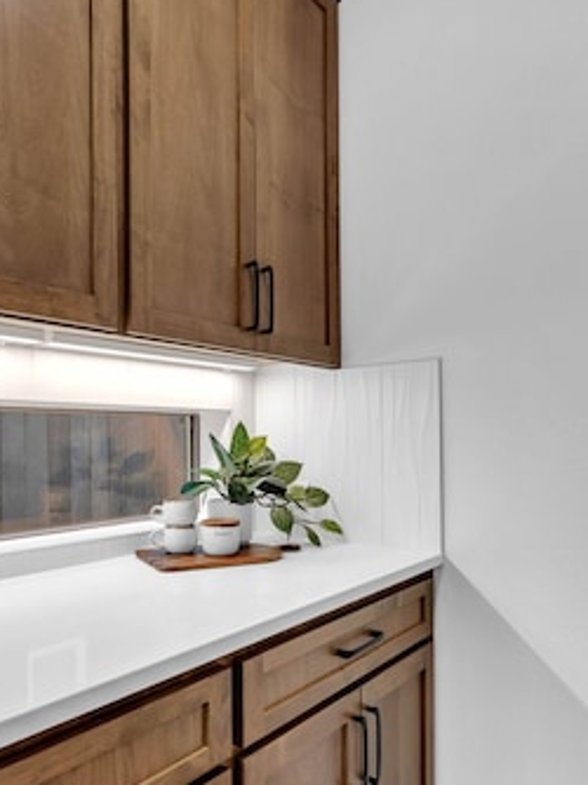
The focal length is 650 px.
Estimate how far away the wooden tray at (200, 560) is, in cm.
163.7
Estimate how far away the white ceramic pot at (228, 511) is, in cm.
174.7
